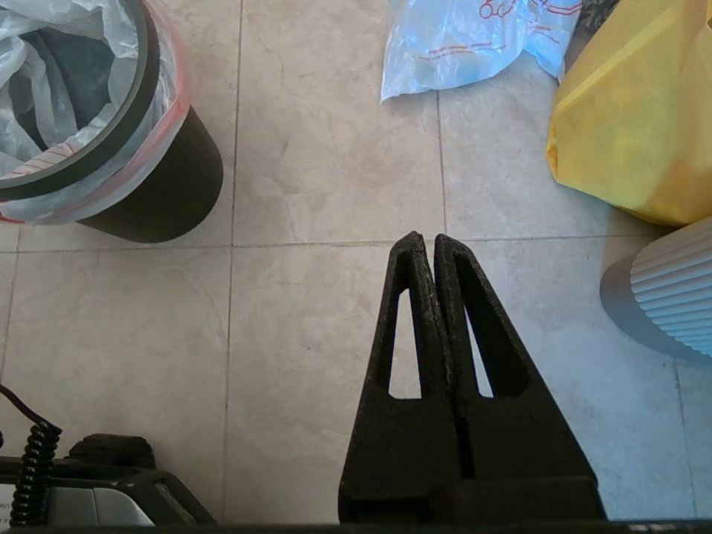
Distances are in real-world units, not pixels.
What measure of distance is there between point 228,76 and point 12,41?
0.28 metres

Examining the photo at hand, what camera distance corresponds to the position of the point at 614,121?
516 millimetres

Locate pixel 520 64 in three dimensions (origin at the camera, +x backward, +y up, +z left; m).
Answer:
(-0.691, 0.301, -0.245)

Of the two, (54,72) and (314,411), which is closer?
(54,72)

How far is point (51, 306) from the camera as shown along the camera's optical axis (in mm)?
688

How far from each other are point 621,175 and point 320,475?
20.60 inches

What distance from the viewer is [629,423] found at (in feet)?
1.93

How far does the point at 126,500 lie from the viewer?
382 mm

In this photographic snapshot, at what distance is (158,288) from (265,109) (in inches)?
11.72

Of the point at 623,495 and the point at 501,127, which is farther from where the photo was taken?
the point at 501,127

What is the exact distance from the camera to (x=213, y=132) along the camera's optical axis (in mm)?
719

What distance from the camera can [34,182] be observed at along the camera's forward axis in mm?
425

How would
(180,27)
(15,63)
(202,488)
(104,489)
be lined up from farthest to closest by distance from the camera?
(180,27)
(202,488)
(15,63)
(104,489)

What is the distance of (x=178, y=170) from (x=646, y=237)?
617mm

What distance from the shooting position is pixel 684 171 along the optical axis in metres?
0.46

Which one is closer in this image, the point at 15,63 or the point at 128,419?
the point at 15,63

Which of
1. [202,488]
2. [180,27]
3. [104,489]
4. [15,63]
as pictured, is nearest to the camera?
[104,489]

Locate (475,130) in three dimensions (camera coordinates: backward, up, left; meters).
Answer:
(-0.689, 0.200, -0.177)

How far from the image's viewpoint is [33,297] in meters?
0.69

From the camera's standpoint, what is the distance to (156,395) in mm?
652

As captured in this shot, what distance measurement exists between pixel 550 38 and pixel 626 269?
1.025ft

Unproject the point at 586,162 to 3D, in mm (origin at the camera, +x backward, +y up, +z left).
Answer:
(-580, 132, -291)

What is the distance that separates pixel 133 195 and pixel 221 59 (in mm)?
314
